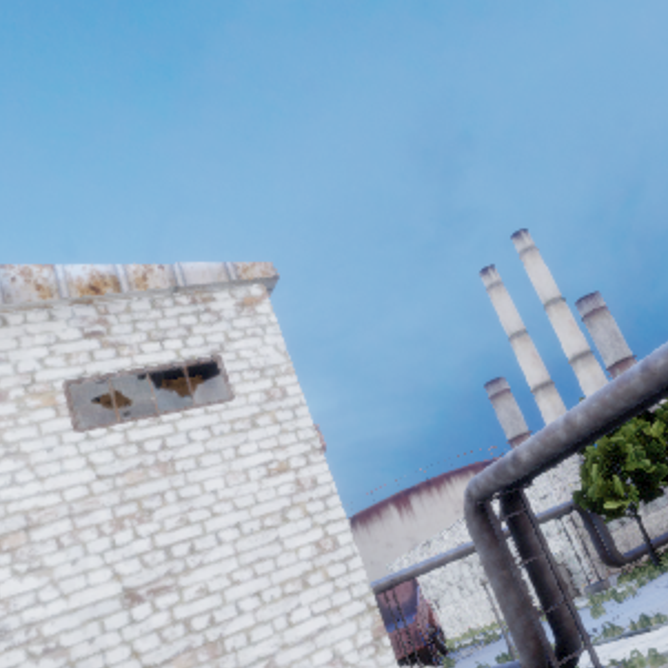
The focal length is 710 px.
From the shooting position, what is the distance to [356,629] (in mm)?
13617

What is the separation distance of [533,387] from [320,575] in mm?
61470

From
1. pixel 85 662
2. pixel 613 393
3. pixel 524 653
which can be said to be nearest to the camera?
pixel 613 393

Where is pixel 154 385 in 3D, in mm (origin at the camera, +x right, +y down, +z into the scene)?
(-4231, 1266, 19096)

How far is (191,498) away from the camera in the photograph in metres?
13.9

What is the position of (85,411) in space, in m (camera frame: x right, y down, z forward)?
(-5.74, 1.87, 18.91)

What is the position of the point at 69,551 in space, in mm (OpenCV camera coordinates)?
(-4141, 3573, 12952)

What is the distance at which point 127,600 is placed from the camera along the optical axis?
1283 centimetres

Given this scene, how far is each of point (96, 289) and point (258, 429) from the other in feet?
13.6

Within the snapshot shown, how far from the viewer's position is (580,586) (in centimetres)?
4229

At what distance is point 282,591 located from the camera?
44.6 ft

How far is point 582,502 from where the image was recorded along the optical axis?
127 feet

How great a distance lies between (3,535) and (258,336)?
5.77 metres

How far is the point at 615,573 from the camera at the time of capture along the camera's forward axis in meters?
41.7

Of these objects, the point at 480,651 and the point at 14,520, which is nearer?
the point at 14,520

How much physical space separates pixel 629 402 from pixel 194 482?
8.08 metres

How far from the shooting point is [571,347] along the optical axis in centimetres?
6590

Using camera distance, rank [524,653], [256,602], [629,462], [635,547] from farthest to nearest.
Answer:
[635,547], [629,462], [524,653], [256,602]

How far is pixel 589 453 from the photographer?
38.4 metres

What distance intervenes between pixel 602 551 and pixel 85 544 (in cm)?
3570

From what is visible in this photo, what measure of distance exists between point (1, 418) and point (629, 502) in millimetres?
31836

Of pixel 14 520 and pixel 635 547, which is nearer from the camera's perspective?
pixel 14 520

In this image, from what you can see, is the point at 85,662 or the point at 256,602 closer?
the point at 85,662
